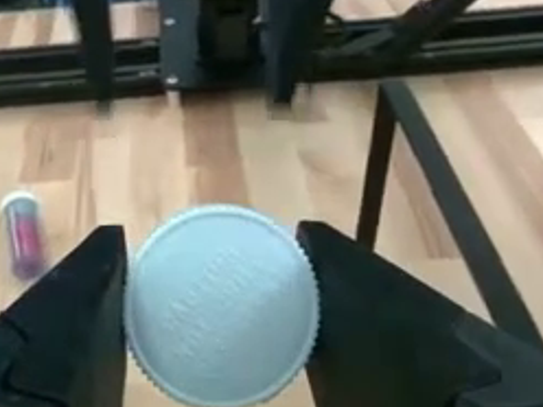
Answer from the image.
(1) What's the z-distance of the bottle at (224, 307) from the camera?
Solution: 9.3cm.
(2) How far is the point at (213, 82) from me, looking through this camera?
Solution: 61.0cm.
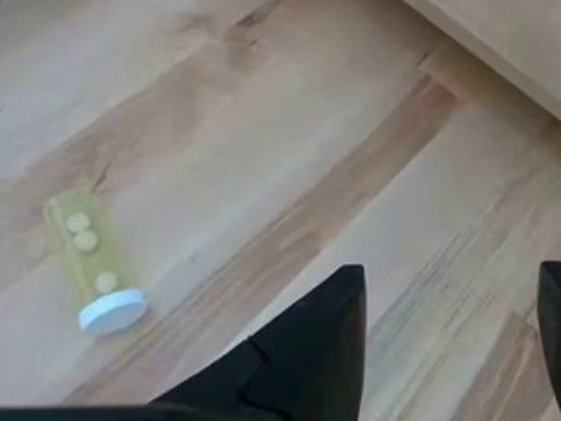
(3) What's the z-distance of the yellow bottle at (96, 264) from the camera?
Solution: 29.3cm.
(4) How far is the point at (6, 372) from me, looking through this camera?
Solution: 27.6cm.
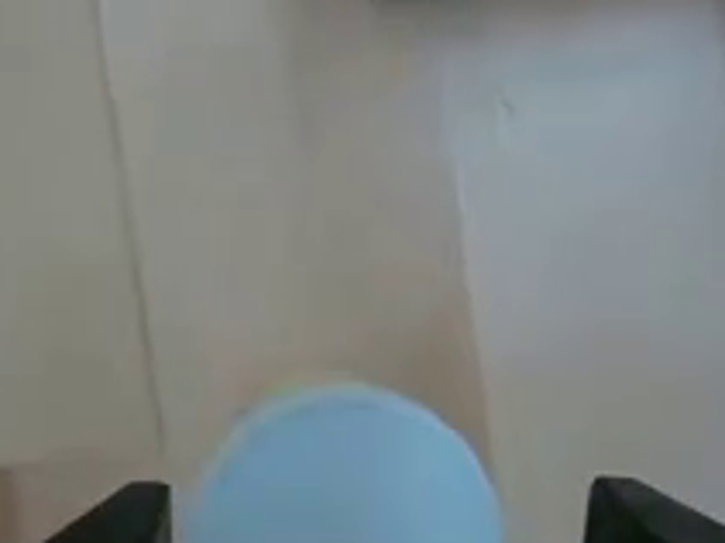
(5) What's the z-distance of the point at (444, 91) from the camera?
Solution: 15.4cm.
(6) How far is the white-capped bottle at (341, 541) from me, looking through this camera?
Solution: 9.0cm.
